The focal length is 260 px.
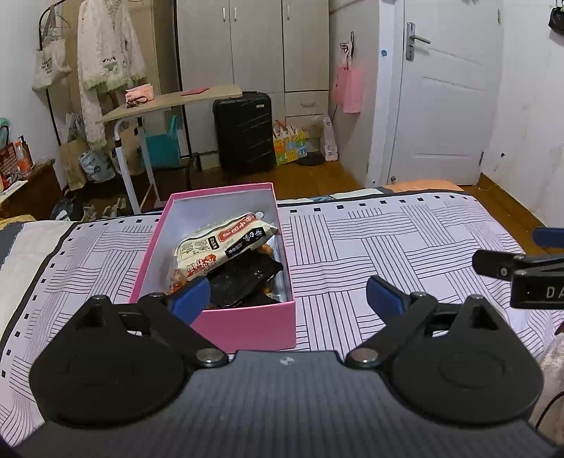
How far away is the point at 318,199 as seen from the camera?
67.8 cm

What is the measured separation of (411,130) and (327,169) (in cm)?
64.4

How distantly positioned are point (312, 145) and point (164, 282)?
1.729 m

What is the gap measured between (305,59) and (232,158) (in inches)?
33.91

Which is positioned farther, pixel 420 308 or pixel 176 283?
pixel 176 283

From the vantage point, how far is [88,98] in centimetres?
96.3

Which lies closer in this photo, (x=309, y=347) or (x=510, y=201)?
(x=309, y=347)

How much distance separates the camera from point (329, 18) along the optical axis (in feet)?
4.885

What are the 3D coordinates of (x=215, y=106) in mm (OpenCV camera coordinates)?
(-412, -660, 1425)

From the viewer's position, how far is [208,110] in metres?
1.578

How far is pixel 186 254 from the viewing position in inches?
14.23

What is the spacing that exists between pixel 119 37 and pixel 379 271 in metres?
1.703

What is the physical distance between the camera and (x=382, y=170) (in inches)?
58.01

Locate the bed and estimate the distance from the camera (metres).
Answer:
[388, 247], 0.482 metres

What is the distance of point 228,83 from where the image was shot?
5.043ft

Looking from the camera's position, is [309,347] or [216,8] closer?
[309,347]

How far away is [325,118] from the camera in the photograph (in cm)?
173.2

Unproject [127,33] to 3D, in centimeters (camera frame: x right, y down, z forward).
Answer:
(-94.8, -110.9, 107.1)

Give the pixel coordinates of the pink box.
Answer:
[246, 327]
